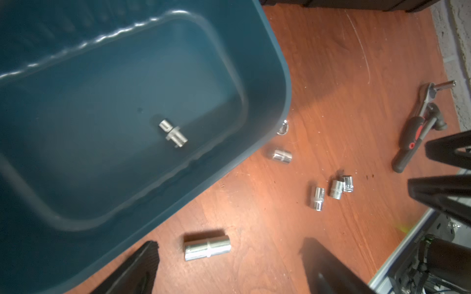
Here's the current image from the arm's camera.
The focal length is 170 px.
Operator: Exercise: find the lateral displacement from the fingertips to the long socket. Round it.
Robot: Left by 3cm.
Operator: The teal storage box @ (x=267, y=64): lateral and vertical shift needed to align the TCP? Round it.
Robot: Right by 3cm and up by 9cm.
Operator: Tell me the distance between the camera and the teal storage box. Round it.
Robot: 15cm.
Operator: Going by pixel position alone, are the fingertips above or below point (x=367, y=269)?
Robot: Above.
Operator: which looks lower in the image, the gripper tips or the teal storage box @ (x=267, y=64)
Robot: The gripper tips.
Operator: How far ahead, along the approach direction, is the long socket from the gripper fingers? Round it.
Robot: 5cm.
